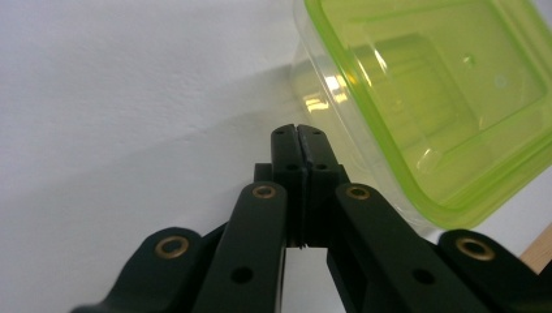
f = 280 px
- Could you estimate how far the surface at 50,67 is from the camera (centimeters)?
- 10.6 cm.
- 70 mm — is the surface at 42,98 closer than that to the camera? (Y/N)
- N.
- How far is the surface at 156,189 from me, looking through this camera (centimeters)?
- 10.6 cm.
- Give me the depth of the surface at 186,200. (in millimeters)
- 109 mm.
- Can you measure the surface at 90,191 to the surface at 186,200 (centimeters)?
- 3.3 cm.
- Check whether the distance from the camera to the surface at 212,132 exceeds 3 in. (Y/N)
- Y.
